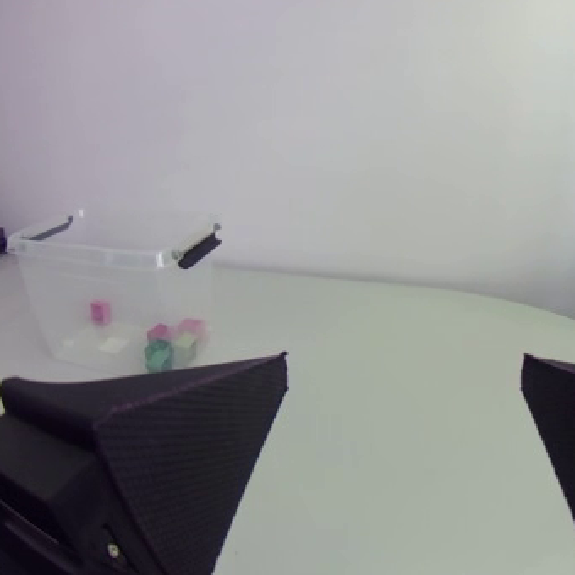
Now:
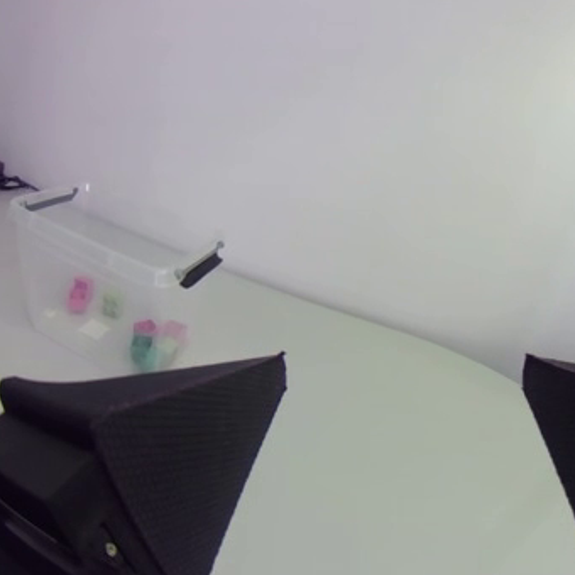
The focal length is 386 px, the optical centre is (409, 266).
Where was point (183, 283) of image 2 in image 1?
[181, 263]
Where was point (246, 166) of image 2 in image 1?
[234, 161]
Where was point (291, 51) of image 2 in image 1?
[252, 42]
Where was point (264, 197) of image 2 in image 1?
[258, 185]
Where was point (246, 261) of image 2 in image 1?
[255, 249]
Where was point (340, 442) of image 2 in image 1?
[376, 399]
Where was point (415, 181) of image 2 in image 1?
[401, 134]
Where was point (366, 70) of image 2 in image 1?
[327, 40]
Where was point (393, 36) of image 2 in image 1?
[345, 2]
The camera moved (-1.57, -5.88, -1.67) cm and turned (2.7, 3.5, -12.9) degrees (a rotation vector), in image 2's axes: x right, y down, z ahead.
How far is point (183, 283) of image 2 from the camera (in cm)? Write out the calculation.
Match in image 1: (181, 263)
Lens distortion: too large to triangulate
Estimated depth ≈ 34.6 cm
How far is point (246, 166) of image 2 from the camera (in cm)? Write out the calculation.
Match in image 1: (234, 161)
Lens distortion: too large to triangulate
Estimated depth ≈ 71.4 cm
